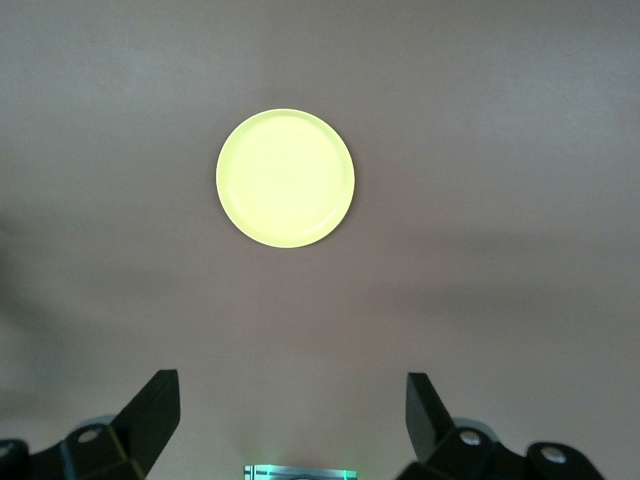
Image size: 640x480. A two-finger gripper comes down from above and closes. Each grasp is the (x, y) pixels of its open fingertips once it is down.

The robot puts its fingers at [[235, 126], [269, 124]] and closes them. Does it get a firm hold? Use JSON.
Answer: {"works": false, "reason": "slips"}

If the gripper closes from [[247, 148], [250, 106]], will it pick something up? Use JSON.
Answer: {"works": false, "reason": "slips"}

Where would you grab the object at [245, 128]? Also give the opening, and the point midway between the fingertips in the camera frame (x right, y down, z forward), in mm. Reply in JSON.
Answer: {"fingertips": [[240, 111], [264, 138]], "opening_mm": 46, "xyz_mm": [-92, -154, 510]}

